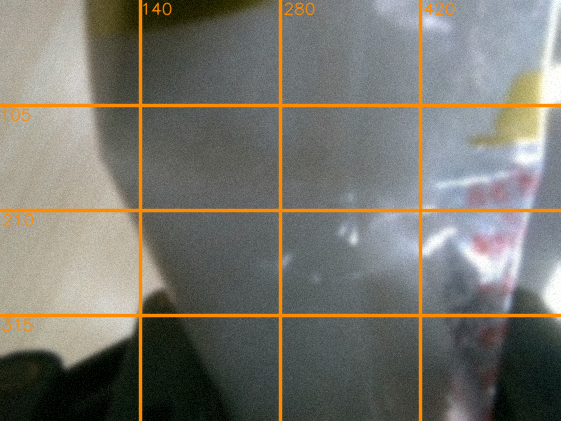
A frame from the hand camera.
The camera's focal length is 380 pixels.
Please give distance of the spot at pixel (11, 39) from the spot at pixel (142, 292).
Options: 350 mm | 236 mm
350 mm
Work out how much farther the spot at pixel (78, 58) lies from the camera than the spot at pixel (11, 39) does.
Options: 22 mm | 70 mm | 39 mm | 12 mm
39 mm
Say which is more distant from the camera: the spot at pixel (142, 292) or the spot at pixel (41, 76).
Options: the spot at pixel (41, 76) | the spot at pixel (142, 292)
the spot at pixel (142, 292)
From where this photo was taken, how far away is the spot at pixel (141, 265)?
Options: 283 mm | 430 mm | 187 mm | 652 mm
430 mm
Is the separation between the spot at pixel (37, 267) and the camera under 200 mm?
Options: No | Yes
No
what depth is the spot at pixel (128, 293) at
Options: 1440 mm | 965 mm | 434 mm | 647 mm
434 mm
